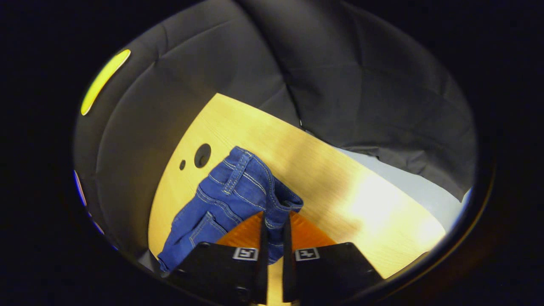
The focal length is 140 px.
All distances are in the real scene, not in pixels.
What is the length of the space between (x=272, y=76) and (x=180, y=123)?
34.3cm

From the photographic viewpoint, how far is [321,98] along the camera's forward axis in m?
0.412

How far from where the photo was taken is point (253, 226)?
10.4 cm

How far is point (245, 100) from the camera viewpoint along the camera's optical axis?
41.3 centimetres

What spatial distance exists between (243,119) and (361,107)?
368 millimetres

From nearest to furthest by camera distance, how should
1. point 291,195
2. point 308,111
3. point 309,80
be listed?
1. point 291,195
2. point 309,80
3. point 308,111

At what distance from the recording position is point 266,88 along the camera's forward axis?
425 mm

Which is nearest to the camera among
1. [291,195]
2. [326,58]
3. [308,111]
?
[291,195]

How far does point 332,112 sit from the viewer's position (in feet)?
1.480

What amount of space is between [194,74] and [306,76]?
0.326 meters

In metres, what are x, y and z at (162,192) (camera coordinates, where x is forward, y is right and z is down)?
(0.334, -0.376, 0.139)

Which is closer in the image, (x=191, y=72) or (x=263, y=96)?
(x=191, y=72)

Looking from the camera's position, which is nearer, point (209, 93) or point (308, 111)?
point (209, 93)

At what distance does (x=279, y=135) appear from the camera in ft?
0.728

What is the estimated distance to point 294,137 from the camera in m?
0.210

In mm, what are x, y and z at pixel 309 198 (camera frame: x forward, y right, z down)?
(169, 49, 64)

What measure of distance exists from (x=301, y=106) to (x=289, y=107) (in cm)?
8.2

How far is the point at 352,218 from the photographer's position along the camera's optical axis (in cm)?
13.6

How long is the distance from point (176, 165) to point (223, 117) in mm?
219

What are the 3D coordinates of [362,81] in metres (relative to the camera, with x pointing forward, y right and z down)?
(0.256, 0.245, -0.231)

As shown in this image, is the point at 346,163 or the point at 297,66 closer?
the point at 346,163

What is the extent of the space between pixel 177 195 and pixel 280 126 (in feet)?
1.083

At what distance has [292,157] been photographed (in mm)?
200
